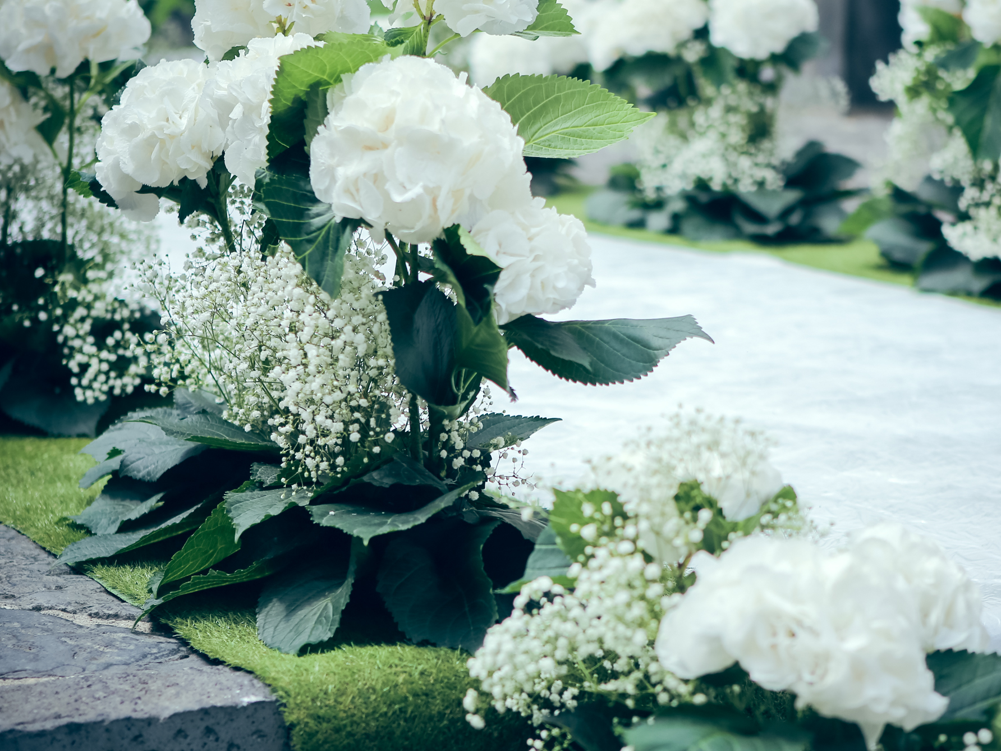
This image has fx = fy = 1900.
- The length of the dark green leaf at pixel [602, 344] is what?
- 0.14 m
- the depth at the green hydrangea leaf at pixel [564, 114]?
- 1.40 m
